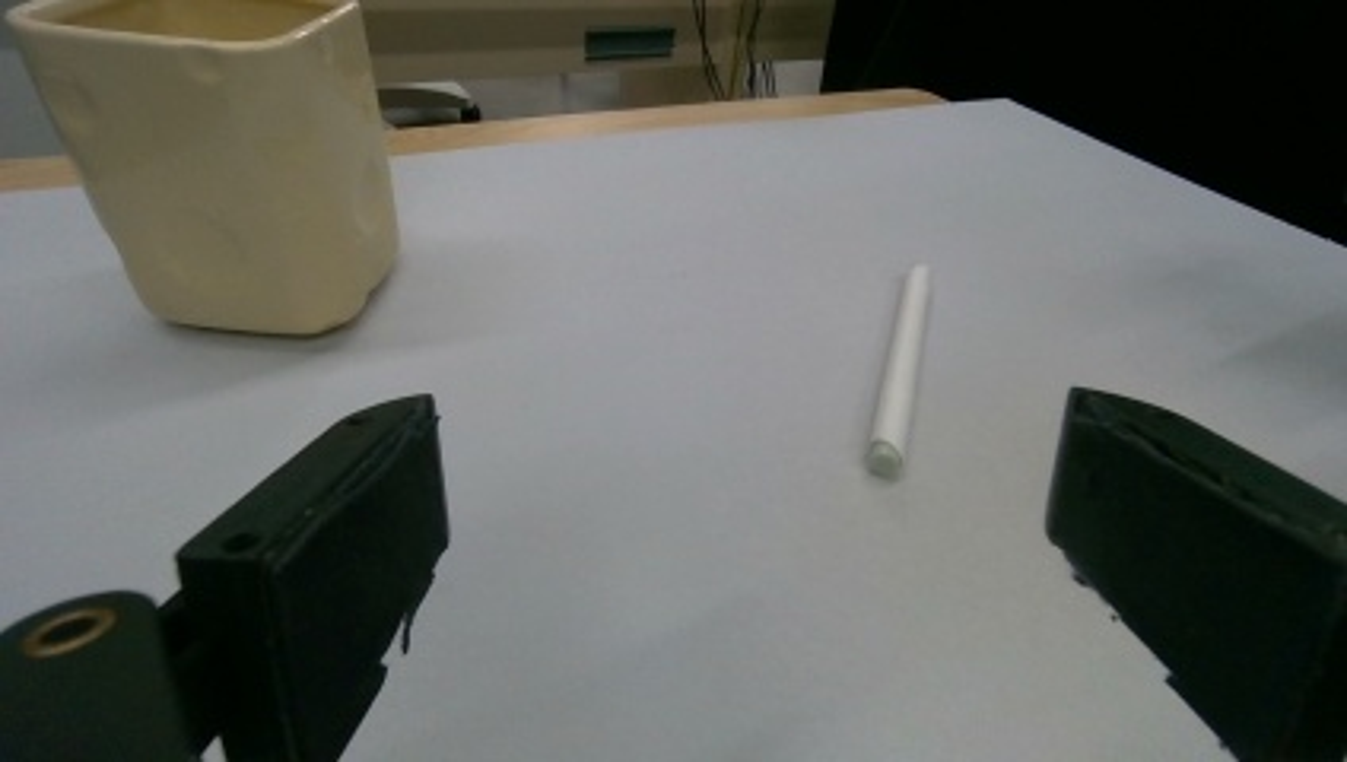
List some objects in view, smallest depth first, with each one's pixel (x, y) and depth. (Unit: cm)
- cream ceramic pot: [233, 157]; 22.0 cm
- white cylindrical stick: [891, 430]; 25.4 cm

